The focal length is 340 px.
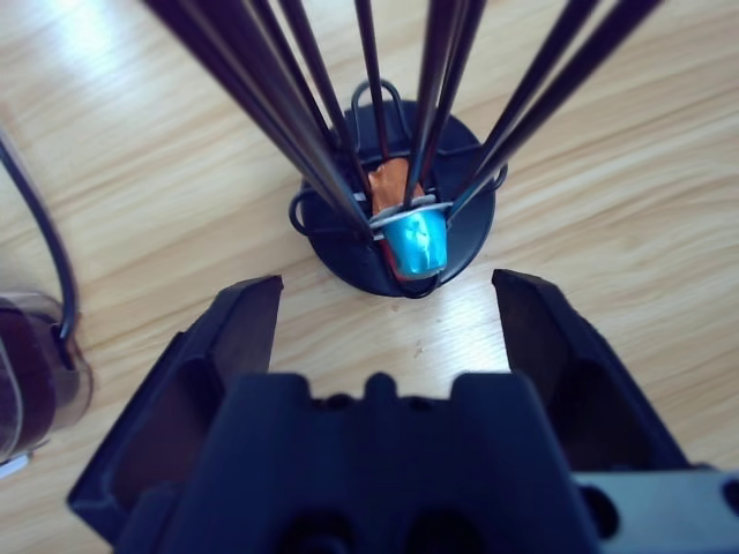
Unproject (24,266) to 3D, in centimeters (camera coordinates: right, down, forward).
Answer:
(-22.7, -1.8, 21.3)

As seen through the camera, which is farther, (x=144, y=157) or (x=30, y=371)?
(x=144, y=157)

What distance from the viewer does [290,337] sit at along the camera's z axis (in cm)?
20.8

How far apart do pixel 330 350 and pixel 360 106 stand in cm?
14.3

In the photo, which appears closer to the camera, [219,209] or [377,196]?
[377,196]

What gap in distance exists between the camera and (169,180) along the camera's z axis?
20.7 centimetres

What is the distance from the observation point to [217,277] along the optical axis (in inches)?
8.19

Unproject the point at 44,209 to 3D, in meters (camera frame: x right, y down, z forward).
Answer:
(-0.209, -0.053, 0.208)

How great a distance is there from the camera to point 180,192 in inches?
8.14

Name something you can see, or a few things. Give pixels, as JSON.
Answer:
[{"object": "blue capsule", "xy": [417, 238]}]

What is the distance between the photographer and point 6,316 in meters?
0.179

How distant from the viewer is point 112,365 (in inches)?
8.42

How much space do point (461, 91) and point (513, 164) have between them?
5.1cm

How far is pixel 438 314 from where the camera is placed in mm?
204

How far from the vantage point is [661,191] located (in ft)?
0.636

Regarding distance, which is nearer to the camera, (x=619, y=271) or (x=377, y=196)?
(x=377, y=196)

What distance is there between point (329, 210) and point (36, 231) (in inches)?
7.48

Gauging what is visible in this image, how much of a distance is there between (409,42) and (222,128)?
120mm
